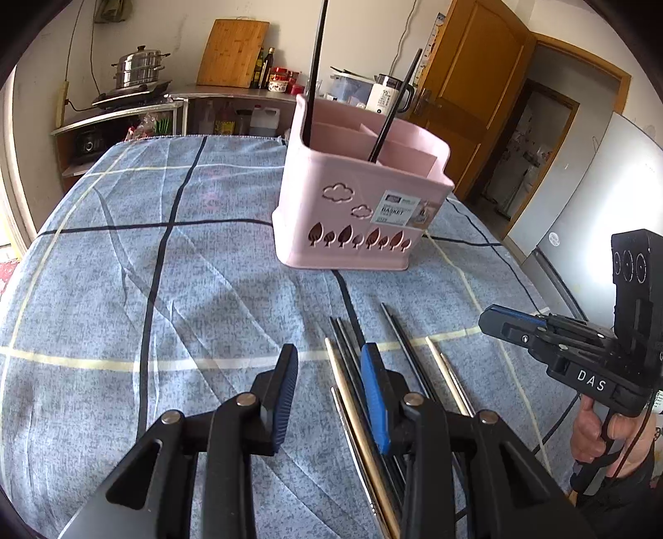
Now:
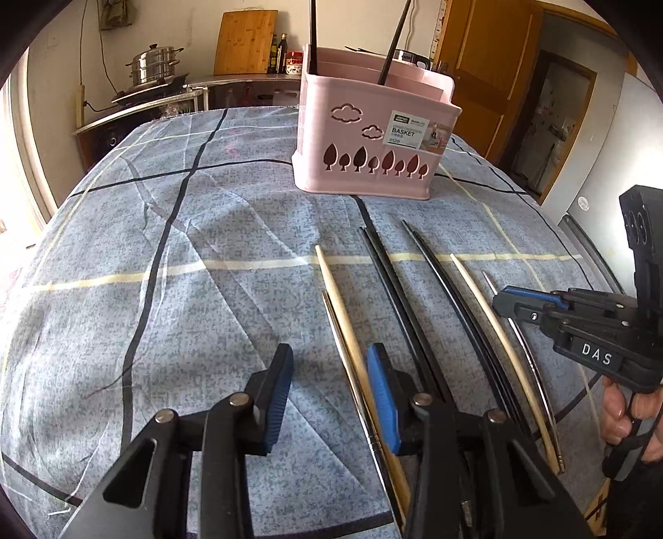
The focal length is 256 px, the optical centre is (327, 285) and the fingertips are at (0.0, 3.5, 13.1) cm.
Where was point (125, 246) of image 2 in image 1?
[108, 325]
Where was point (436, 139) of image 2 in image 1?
[423, 216]
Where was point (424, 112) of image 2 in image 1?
[417, 191]
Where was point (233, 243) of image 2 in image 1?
[221, 336]
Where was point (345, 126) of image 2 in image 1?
[335, 205]
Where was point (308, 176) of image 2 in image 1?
[291, 250]
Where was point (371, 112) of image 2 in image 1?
[363, 191]
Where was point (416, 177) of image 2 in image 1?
[398, 250]
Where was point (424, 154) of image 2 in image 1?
[410, 230]
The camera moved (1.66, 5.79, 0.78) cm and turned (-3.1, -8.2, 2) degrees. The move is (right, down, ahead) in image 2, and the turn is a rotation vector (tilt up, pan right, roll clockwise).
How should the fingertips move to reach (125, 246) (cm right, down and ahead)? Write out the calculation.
Same point in image 1: (108, 325)
Lens distortion: too large to triangulate
Estimated depth ≈ 15.4 cm
Right of the camera ≈ -16.0 cm
Down from the camera ≈ -3.0 cm
Offset = (right, down, depth) - fingertips = (-16.0, -3.0, 15.4) - (0.0, 3.5, 13.1) = (-16.0, -6.5, 2.3) cm
Between the fingers? no
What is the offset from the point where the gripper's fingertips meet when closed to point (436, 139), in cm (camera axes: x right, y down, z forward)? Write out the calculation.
Same point in image 1: (423, 216)
Lens distortion: too large to triangulate
Estimated depth ≈ 19.9 cm
Right of the camera ≈ 10.3 cm
Down from the camera ≈ -13.8 cm
Offset = (right, down, depth) - fingertips = (10.3, -13.8, 19.9) - (0.0, 3.5, 13.1) = (10.3, -17.3, 6.8) cm
Between the fingers? no
